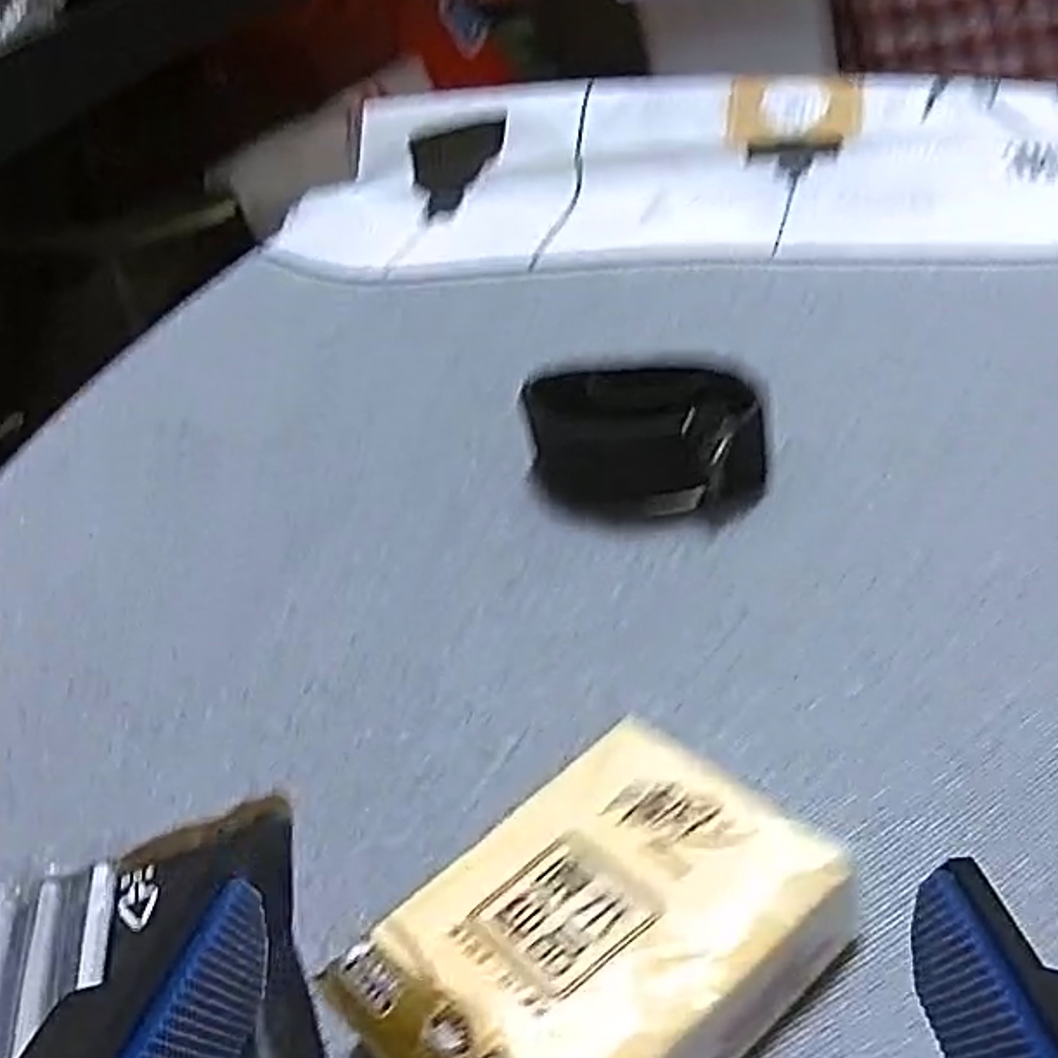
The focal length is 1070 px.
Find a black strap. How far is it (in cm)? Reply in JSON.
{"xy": [643, 440], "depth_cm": 25.7}
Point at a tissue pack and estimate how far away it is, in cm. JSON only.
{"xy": [593, 984], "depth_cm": 14.9}
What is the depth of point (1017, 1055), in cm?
8.3
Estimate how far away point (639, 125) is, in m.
0.44
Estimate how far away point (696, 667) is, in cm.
23.0
